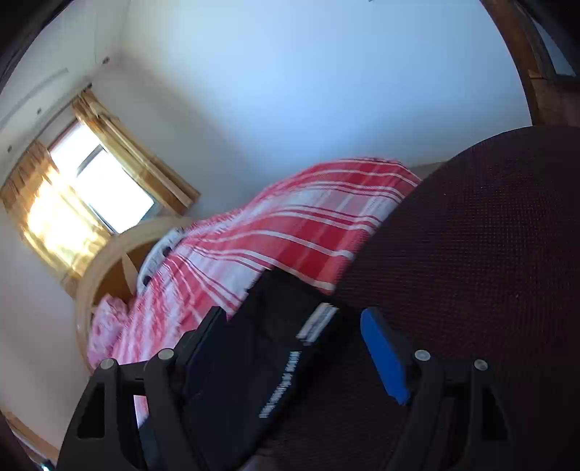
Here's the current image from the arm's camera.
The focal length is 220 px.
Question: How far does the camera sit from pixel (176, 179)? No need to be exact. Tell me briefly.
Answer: 171 cm from the camera.

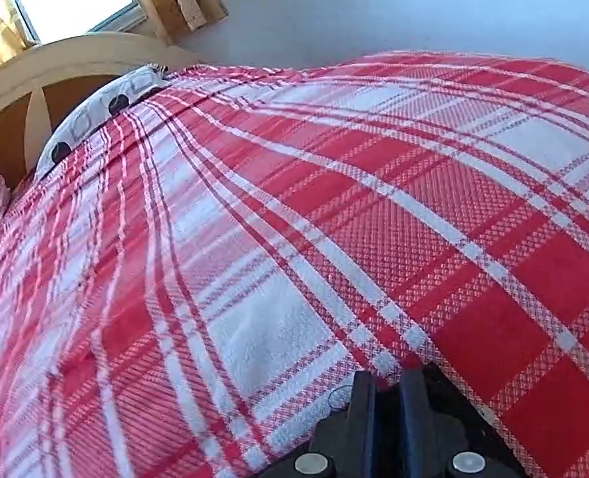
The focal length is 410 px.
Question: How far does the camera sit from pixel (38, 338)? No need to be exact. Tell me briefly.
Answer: 33 cm from the camera.

